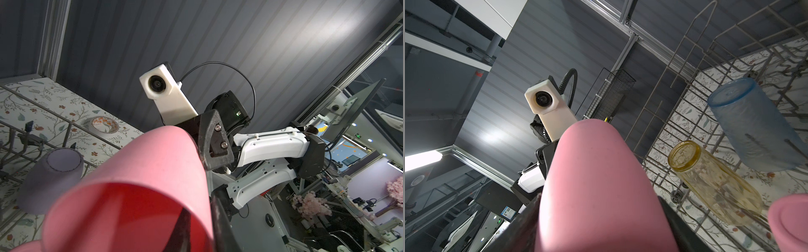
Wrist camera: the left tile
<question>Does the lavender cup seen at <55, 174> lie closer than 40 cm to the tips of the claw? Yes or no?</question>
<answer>yes</answer>
